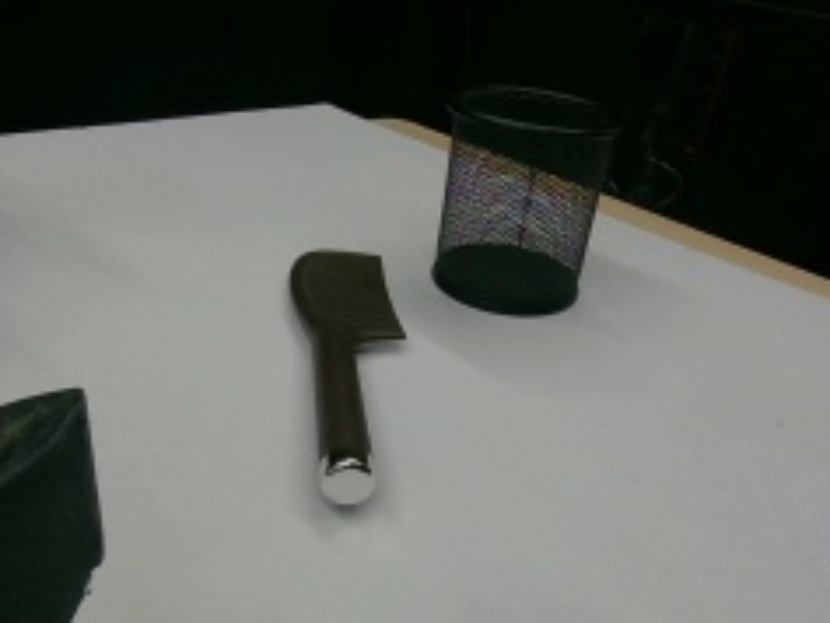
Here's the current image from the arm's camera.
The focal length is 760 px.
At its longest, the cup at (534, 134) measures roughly 12.2 cm.
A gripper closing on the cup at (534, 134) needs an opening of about 7.7 cm.
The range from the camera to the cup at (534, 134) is 35.0 cm.
